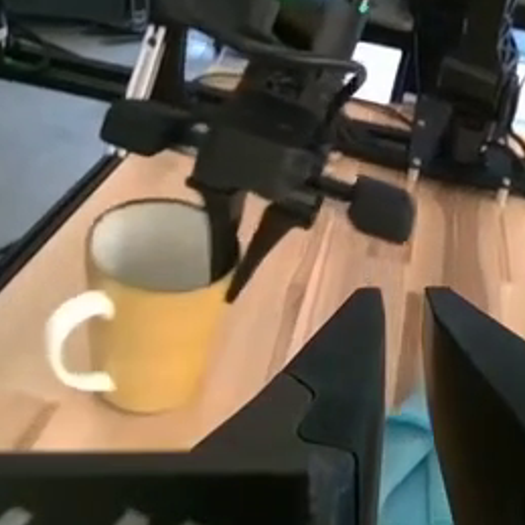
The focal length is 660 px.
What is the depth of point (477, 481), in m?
0.08
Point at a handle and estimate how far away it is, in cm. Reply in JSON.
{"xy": [90, 305], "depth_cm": 37.6}
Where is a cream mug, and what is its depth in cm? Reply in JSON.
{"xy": [148, 309], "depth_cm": 37.7}
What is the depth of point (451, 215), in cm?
72.8
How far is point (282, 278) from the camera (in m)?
0.59
